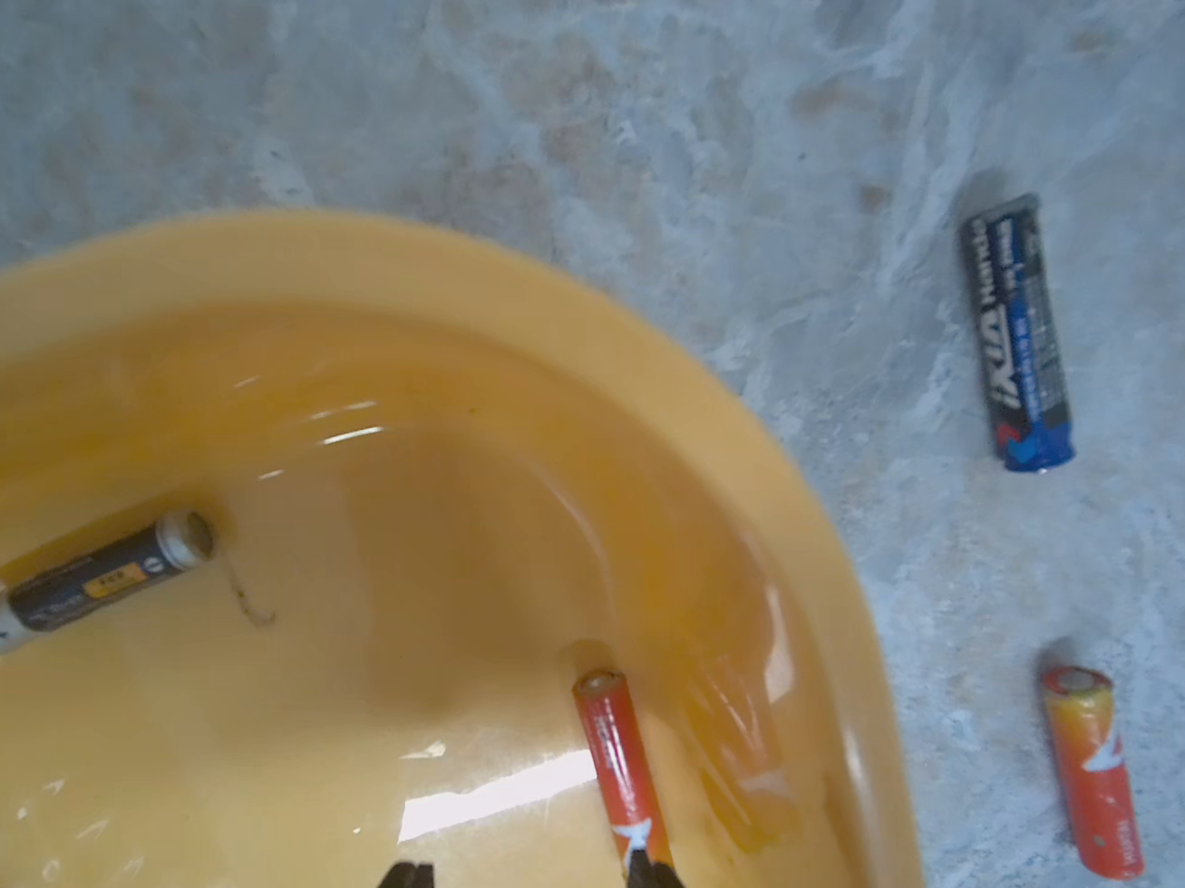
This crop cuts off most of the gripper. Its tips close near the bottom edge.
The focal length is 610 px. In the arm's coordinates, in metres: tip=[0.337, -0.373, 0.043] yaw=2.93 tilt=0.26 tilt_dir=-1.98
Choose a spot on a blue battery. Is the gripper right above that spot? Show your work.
Blue battery: at (1002, 235)
Where the gripper would land: (531, 779)
Offset right in the picture ≈ 0.076 m
Offset up in the picture ≈ 0.092 m
Picture right, in the arm's axes = (cos(yaw), sin(yaw)) = (cos(2.93), sin(2.93)) = (-0.978, 0.210)
Picture up, in the arm's axes = (-sin(yaw), cos(yaw)) = (-0.210, -0.978)
Move = offset right · picture right + offset up · picture up = 0.076 · (-0.978, 0.210) + 0.092 · (-0.210, -0.978) = (-0.094, -0.074) m
New position = tip + move = (0.337, -0.373) + (-0.094, -0.074) = (0.243, -0.447) m
Length of the move = √((-0.094)² + (-0.074)²) = 0.120 m
Lined up (within 0.02 m)? 0.120 ≥ 0.02, so no
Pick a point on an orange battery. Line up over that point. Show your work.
Orange battery: at (1074, 688)
Where the gripper would land: (531, 779)
Offset right in the picture ≈ 0.105 m
Offset up in the picture ≈ 0.016 m
Picture right, in the arm's axes = (cos(yaw), sin(yaw)) = (cos(2.93), sin(2.93)) = (-0.978, 0.210)
Picture up, in the arm's axes = (-sin(yaw), cos(yaw)) = (-0.210, -0.978)
Move = offset right · picture right + offset up · picture up = 0.105 · (-0.978, 0.210) + 0.016 · (-0.210, -0.978) = (-0.106, 0.006) m
New position = tip + move = (0.337, -0.373) + (-0.106, 0.006) = (0.231, -0.367) m
Length of the move = √((-0.106)² + 0.006²) = 0.106 m
Lined up already (within 0.02 m)? 0.106 ≥ 0.02, so no
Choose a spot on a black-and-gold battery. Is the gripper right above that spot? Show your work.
Black-and-gold battery: at (168, 548)
Where the gripper would land: (531, 779)
Offset right in the picture ≈ -0.060 m
Offset up in the picture ≈ 0.046 m
Picture right, in the arm's axes = (cos(yaw), sin(yaw)) = (cos(2.93), sin(2.93)) = (-0.978, 0.210)
Picture up, in the arm's axes = (-sin(yaw), cos(yaw)) = (-0.210, -0.978)
Move = offset right · picture right + offset up · picture up = -0.060 · (-0.978, 0.210) + 0.046 · (-0.210, -0.978) = (0.049, -0.058) m
New position = tip + move = (0.337, -0.373) + (0.049, -0.058) = (0.386, -0.431) m
Length of the move = √(0.049² + (-0.058)²) = 0.076 m
Lined up (within 0.02 m)? 0.076 ≥ 0.02, so no
